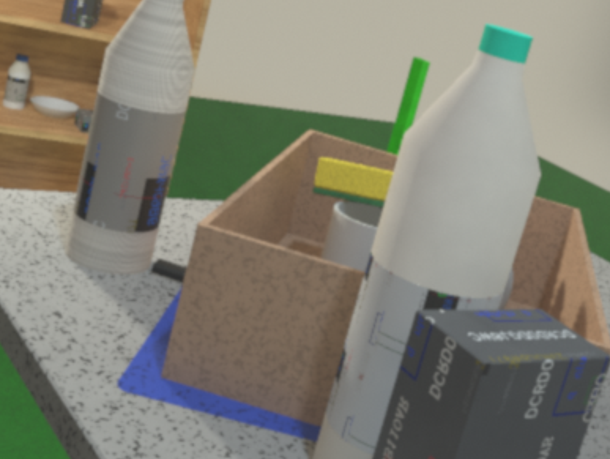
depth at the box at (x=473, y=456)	542 mm
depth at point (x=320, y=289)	724 mm
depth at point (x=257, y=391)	754 mm
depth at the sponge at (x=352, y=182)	972 mm
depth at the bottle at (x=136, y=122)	880 mm
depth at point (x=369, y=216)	997 mm
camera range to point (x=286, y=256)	723 mm
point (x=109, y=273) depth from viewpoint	924 mm
